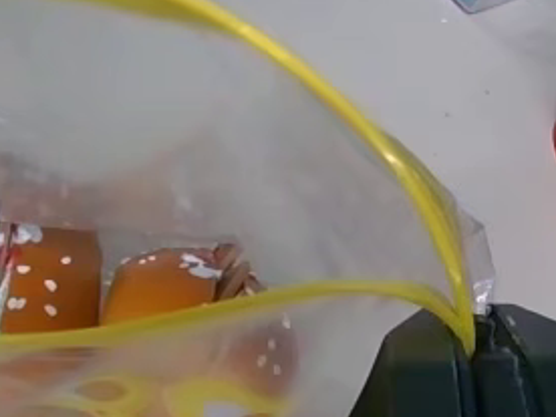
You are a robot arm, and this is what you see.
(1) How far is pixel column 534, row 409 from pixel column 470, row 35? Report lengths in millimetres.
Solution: 378mm
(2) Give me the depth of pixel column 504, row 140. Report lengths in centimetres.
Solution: 37.2cm
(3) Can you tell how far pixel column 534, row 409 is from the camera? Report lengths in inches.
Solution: 2.7in
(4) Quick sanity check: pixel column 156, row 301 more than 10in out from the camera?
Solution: no
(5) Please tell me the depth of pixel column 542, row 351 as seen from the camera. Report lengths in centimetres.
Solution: 7.4cm
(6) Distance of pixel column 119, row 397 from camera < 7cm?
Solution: no
